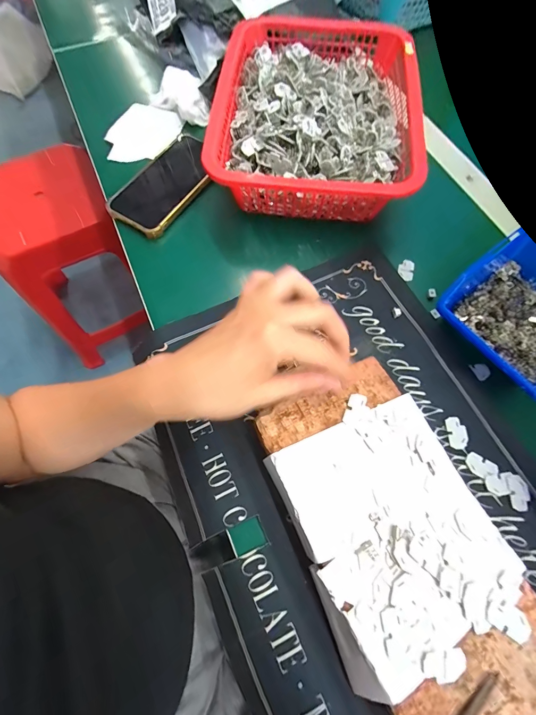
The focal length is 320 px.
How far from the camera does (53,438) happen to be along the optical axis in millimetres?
267

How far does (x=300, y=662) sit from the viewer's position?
22.2 centimetres

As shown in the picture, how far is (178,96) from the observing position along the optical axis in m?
0.428

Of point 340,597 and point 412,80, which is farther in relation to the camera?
point 412,80

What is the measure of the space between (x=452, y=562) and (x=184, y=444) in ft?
0.692

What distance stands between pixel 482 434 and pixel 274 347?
211mm

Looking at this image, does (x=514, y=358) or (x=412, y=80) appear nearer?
(x=514, y=358)

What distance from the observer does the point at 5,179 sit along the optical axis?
0.754m

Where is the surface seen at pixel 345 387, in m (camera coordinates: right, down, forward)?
(0.059, 0.023, 0.247)

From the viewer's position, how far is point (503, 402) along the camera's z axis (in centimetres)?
29.1

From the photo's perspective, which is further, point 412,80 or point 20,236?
point 20,236

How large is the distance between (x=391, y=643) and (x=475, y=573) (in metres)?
0.066

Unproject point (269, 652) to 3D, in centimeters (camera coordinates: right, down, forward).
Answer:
(0.1, 20.7, 22.5)

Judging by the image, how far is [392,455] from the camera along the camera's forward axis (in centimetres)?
22.7

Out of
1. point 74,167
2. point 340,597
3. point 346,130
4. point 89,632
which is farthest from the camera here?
point 74,167

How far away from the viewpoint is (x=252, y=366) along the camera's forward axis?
188 millimetres

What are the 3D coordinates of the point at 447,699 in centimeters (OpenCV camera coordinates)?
(10.1, 19.2, 18.1)

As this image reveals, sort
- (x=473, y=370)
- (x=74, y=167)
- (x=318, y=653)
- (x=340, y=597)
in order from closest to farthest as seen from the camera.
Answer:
1. (x=340, y=597)
2. (x=318, y=653)
3. (x=473, y=370)
4. (x=74, y=167)

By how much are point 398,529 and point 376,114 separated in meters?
0.420

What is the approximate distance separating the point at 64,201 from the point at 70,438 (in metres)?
0.722

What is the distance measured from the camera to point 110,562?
27.2 centimetres

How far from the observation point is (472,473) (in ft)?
0.874

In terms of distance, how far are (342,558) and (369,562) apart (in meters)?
0.017
